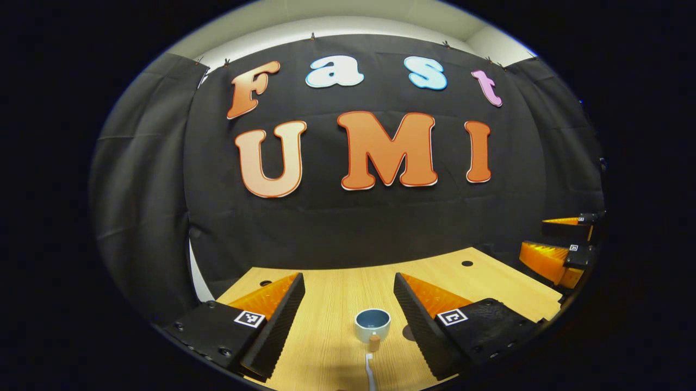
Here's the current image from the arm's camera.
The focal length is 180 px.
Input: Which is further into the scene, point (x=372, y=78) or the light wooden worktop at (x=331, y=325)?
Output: point (x=372, y=78)
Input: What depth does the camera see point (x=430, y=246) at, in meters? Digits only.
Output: 0.601
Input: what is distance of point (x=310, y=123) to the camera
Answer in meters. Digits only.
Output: 0.499
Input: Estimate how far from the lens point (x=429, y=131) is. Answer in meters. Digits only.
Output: 0.504
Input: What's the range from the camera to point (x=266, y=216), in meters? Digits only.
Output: 0.566
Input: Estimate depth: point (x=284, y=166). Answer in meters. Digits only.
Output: 0.526
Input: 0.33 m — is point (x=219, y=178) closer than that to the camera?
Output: No
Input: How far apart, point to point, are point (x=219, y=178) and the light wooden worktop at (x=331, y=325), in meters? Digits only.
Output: 0.667
